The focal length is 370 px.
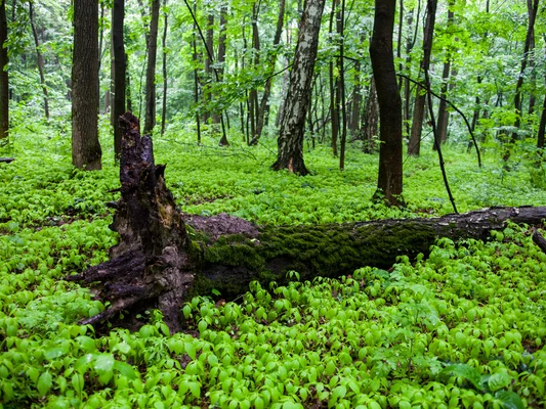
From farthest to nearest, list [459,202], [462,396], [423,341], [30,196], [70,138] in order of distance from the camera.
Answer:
[70,138] → [459,202] → [30,196] → [423,341] → [462,396]

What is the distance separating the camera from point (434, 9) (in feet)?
23.6

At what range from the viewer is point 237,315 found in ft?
12.7

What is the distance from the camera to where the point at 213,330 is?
386 cm

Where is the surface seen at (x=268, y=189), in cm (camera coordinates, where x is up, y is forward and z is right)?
(36, 890, -10)

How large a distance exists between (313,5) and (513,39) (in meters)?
18.8

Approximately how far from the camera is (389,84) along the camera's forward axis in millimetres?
7289

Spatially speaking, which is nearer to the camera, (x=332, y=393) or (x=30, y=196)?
(x=332, y=393)

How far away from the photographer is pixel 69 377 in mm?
2774

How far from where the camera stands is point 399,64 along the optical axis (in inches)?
458

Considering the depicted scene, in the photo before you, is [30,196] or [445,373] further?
[30,196]

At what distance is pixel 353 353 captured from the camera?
3.58 meters

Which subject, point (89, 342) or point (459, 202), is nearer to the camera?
point (89, 342)

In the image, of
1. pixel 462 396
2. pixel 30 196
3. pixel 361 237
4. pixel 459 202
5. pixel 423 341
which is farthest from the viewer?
pixel 459 202

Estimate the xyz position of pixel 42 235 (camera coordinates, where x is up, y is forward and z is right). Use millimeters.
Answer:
(-483, 5708, -3566)

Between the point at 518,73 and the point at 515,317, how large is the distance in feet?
52.8

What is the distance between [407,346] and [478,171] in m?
13.4

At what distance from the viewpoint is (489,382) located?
9.03 ft

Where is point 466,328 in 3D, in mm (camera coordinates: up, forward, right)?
(-1112, 3355, 1729)

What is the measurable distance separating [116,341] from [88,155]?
25.9ft

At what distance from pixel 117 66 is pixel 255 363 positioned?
987cm

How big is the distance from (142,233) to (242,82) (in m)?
8.65

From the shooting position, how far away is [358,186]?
10099 millimetres
